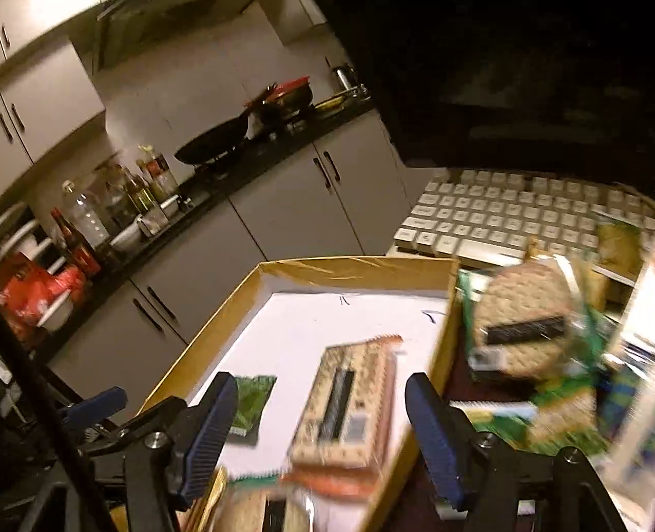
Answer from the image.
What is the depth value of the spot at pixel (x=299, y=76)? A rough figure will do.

Around 149 centimetres

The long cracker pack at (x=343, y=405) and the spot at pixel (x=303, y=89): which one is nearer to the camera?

The long cracker pack at (x=343, y=405)

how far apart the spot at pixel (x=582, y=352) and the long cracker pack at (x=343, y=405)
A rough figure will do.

Around 15 centimetres

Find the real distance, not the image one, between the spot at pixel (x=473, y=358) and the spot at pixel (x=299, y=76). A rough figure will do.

Around 172 centimetres

